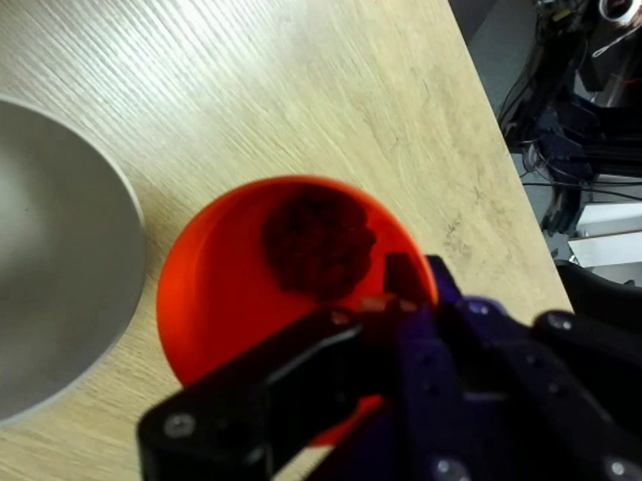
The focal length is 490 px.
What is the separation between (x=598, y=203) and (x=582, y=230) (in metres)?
0.17

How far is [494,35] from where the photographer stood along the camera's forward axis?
176.2 centimetres

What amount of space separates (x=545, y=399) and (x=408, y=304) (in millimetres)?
46

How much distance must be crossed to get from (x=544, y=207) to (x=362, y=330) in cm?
211.7

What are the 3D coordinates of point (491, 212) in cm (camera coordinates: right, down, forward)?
(19.3, -3.2, 56.0)

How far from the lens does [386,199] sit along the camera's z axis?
45.0 centimetres

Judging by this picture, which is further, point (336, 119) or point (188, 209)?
point (336, 119)

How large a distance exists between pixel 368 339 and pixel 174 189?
9.09 inches

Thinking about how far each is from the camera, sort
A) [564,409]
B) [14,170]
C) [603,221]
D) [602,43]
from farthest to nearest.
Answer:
[603,221], [602,43], [14,170], [564,409]

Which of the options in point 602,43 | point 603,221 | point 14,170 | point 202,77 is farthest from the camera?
point 603,221

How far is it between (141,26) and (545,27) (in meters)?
1.77

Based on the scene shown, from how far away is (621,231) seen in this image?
7.138ft

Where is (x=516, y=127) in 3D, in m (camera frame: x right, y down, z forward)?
(0.692, -0.402, 1.746)

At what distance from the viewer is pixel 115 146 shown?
0.29 m

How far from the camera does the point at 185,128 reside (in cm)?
31.7

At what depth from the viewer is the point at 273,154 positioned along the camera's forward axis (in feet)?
1.19

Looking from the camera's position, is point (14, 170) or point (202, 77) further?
point (202, 77)

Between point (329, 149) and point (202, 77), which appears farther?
point (329, 149)

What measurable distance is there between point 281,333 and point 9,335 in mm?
216

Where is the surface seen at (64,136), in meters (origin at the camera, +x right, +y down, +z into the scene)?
(-0.117, -0.047, 0.223)

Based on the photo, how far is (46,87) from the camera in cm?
26.3

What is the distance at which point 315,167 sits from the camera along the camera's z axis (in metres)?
0.39

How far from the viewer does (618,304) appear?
1.44 metres
